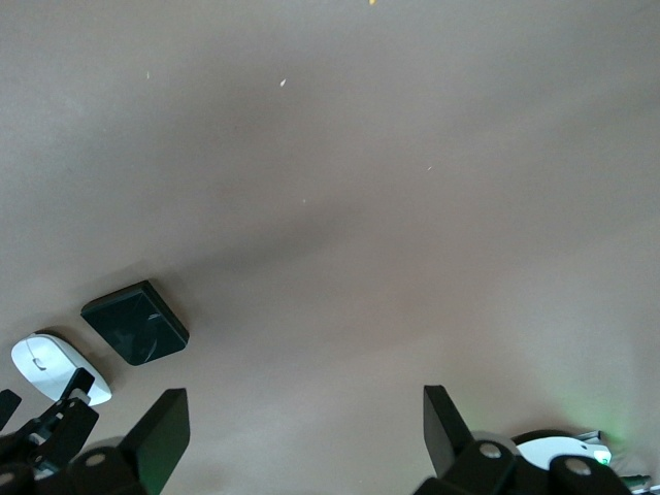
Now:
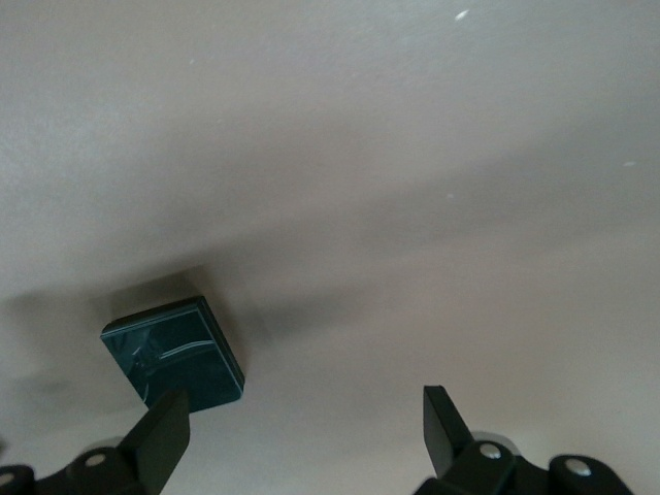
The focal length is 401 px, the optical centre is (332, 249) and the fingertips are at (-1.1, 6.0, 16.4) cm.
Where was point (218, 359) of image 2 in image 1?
[166, 325]
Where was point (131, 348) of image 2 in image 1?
[109, 321]
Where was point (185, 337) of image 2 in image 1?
[144, 313]
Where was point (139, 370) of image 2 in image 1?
[117, 336]
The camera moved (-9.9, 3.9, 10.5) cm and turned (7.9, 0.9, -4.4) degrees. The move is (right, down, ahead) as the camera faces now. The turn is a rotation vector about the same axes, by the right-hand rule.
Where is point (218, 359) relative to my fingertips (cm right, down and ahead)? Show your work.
Same point in image 1: (166, 325)
Lens distortion: small
Corrected for the turn = (166, 325) rotated by (-7.9, -0.9, 4.4) degrees = (145, 371)
Parallax in x = 145 - 218 = -73 px
Pixels from centre = 145 - 332 = -187 px
Depth = (focal length × move right - pixels from centre × move ahead) / parallax = (401 × (-9.9) - (-187) × 10.5) / (-73) = (-3969.9 - (-1963.5)) / (-73) = -2006.4 / (-73) = 27.5 cm
Right of the camera = (x - centre x) × depth / focal length = (218 - 332) × 27.5 / 401 = -7.8 cm
Down from the camera = (y - centre y) × depth / focal length = (359 - 249) × 27.5 / 401 = 7.5 cm
Offset = (right, down, depth) - fingertips = (-7.8, 7.5, 27.5) - (-1.1, 6.0, 16.4) = (-6.7, 1.5, 11.1) cm
Between the fingers? no
